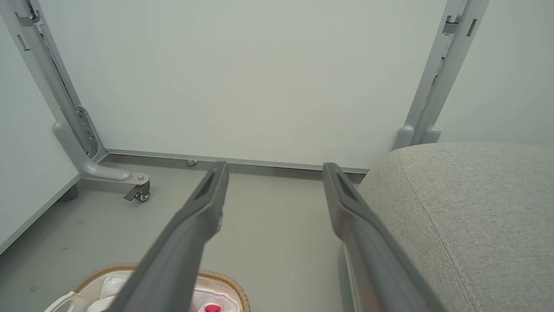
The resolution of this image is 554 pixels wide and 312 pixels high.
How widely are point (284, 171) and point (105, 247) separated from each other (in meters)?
0.561

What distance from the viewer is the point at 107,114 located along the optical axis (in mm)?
698

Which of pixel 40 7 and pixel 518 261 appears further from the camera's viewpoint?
pixel 40 7

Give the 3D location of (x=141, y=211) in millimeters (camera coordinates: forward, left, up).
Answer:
(677, 398, -164)

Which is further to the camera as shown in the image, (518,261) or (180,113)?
(180,113)

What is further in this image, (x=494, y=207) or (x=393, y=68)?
(x=393, y=68)

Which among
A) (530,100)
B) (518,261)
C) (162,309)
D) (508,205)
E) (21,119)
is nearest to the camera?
(162,309)

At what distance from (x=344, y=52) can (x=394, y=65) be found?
0.122 m

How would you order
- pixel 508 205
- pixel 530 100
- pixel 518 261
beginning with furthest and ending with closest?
pixel 530 100 → pixel 508 205 → pixel 518 261

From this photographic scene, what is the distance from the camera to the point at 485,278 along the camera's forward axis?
0.212 metres

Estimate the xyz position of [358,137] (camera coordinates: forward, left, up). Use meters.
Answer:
(0.673, -0.230, 0.053)

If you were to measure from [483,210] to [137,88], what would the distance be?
76.9 centimetres

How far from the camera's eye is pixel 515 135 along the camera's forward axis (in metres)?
0.626

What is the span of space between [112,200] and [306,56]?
70.7cm

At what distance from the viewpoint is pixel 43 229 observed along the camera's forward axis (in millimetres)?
612

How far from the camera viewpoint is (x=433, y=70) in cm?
55.6

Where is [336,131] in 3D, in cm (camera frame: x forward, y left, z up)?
(66.9, -16.6, 6.9)

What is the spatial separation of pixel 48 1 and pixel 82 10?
9.1 centimetres

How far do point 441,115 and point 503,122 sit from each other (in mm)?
161

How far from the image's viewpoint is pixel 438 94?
1.920ft

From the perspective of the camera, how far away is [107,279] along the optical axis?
1.267 feet

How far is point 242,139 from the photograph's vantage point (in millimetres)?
711

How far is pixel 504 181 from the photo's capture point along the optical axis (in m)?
0.288
